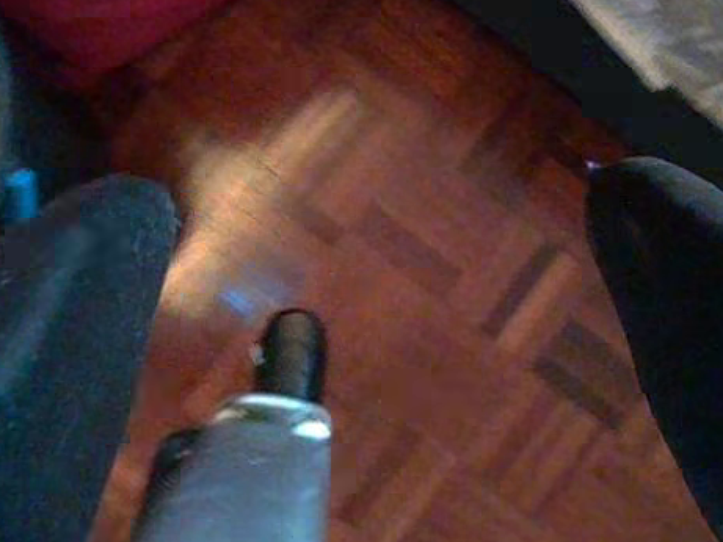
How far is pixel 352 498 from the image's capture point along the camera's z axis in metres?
0.66

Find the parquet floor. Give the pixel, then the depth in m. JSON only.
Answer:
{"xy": [413, 245], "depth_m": 0.649}

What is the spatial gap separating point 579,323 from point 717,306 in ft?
2.04

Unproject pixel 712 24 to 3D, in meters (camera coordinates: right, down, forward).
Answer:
(0.217, -0.153, 0.373)

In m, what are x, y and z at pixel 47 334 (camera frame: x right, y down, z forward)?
(-0.031, 0.006, 0.063)

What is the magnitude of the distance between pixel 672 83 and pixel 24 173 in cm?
43.8

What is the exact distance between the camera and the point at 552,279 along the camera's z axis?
0.66m

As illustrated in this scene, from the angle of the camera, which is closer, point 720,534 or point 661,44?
point 720,534

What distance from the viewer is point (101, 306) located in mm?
74

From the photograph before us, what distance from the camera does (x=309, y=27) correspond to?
2.047 ft

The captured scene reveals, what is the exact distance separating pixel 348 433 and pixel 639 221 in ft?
1.97

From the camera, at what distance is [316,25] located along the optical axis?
2.046ft

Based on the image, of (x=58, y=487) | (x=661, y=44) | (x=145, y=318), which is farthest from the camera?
(x=661, y=44)

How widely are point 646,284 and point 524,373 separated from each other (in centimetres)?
60.0

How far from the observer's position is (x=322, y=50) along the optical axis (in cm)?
62.8

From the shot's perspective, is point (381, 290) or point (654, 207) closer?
point (654, 207)

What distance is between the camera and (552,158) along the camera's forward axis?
0.65 meters

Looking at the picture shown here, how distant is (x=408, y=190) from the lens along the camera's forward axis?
0.65 meters
